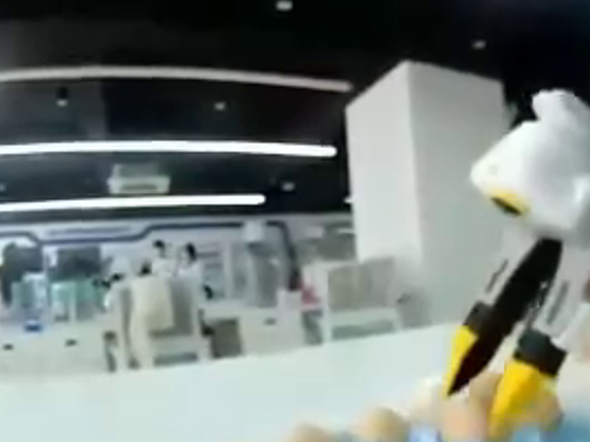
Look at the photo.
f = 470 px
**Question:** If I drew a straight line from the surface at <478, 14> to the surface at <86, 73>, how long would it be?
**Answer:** About 314 cm, straight-line.

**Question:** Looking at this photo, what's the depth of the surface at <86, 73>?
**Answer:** Close to 353 cm.

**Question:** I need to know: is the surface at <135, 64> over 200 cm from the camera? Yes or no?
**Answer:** yes

